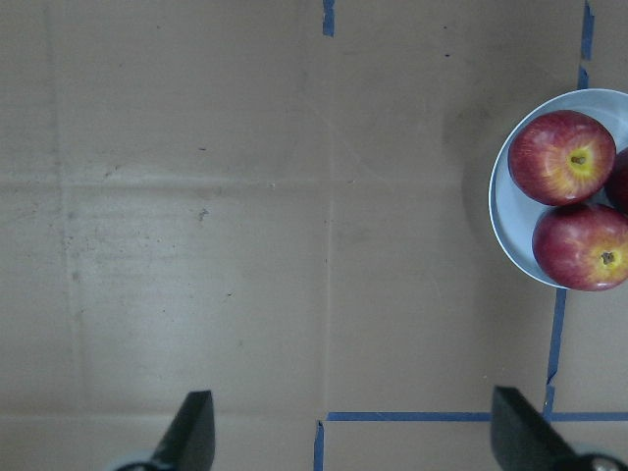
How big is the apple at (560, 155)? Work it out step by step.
Physical size ~ 7.6 cm
Endpoints: (528, 124), (596, 191)
Apparent size = sqrt((596 - 528)**2 + (191 - 124)**2) = 95 px
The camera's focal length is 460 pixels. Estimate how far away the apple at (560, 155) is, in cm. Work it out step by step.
Distance = focal length * physical size / apparent size = 460 * 7.6 / 95 = 36.8 cm
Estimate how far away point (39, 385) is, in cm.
45.6
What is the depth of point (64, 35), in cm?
40.0
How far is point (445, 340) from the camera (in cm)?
45.8
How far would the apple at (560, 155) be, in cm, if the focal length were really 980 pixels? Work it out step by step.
Distance = focal length * physical size / apparent size = 980 * 7.6 / 95 = 78.4 cm
